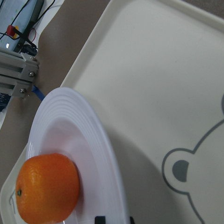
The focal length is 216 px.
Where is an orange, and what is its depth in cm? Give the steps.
Location: (48, 187)
Edge pixels: (15, 192), (80, 185)
Size in pixels = √((80 - 15)² + (192 - 185)²) = 65 px
Actual size ≈ 6.0 cm
Depth = focal length × actual size / size in pixels = 216 × 6.0 / 65 = 19.9 cm
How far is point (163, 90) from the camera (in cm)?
19.3
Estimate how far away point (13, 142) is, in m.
0.376
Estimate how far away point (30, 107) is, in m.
0.351
